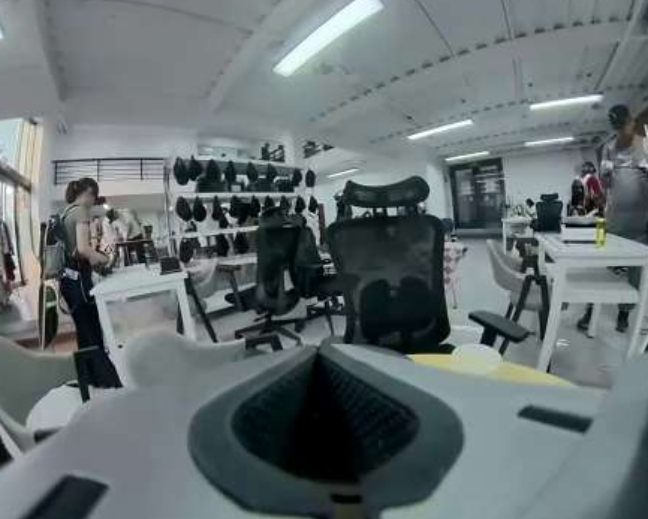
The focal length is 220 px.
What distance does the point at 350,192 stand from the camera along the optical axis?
0.87 m

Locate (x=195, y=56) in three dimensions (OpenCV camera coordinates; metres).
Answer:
(-1.333, -2.088, 1.577)

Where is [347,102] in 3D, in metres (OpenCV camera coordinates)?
(0.408, -2.526, 3.118)

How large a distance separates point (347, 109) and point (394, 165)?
2.41 m

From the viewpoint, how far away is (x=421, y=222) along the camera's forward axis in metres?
0.95

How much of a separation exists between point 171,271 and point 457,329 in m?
2.38

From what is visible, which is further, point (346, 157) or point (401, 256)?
point (346, 157)

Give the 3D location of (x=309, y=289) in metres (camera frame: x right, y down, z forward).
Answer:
(-0.128, 0.260, 1.934)

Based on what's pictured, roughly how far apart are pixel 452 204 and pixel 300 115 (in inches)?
171.27

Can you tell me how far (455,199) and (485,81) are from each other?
3.23 metres

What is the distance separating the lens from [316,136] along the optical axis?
387.8 centimetres

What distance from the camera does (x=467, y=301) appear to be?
2.34 m

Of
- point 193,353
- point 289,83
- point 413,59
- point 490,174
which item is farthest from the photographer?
point 490,174

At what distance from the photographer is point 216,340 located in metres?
1.65

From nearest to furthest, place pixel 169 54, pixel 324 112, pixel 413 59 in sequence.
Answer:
pixel 169 54
pixel 413 59
pixel 324 112

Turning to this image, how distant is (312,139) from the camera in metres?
3.83

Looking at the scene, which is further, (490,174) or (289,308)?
(490,174)

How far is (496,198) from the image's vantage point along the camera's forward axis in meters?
4.66

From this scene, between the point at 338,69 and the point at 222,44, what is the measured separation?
126.4 cm

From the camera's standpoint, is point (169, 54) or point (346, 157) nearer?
point (169, 54)

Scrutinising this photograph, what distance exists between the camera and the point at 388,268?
92.2 cm

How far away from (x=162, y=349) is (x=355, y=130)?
15.895 ft

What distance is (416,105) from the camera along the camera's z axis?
321.4 cm
